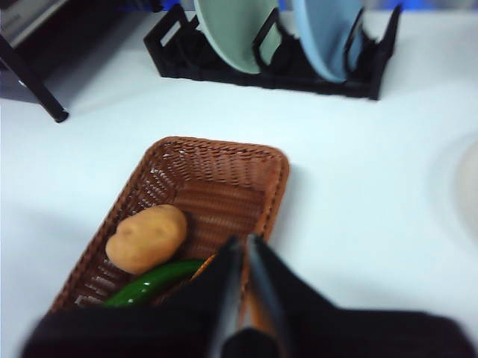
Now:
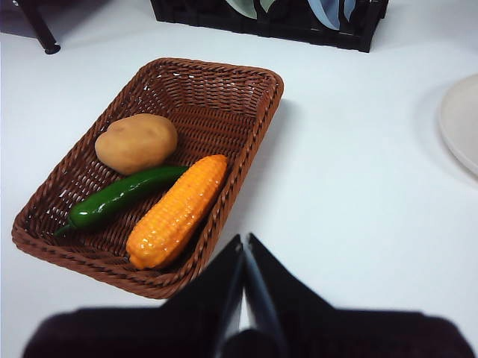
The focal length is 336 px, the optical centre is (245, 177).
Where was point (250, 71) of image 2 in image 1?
[255, 150]
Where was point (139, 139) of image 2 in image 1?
[148, 241]
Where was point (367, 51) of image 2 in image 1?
[376, 98]
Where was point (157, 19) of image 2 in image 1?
[161, 75]
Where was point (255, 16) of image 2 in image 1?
[256, 70]
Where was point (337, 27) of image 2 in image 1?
[343, 78]
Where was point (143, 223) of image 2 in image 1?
hidden
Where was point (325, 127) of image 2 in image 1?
[337, 196]
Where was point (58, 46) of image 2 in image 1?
[66, 113]
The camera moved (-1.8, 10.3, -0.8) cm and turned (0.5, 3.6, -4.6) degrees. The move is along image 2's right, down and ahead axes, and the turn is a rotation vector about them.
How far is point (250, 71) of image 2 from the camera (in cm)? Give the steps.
Same point in image 1: (255, 150)
Lens distortion: small
Without the rotation = (255, 150) rotated by (-0.5, -3.6, 4.6) degrees = (236, 153)
Shift in y = 153 - 71 = 82 px
Pixels from centre = 153 - 177 = -24 px
Depth = (focal length × move down - pixels from centre × move ahead) / shift = (336 × 10.3 - (-24) × (-0.8)) / 82 = (3460.8 - 19.2) / 82 = 3441.6 / 82 = 42.0 cm
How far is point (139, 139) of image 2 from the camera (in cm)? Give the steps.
Same point in image 1: (148, 241)
Lens distortion: small
Without the rotation = (148, 241) rotated by (-0.5, -3.6, 4.6) degrees = (119, 236)
Shift in y = 236 - 139 = 97 px
Pixels from centre = 236 - 177 = 59 px
Depth = (focal length × move down - pixels from centre × move ahead) / shift = (336 × 10.3 - 59 × (-0.8)) / 97 = (3460.8 - (-47.2)) / 97 = 3508 / 97 = 36.2 cm
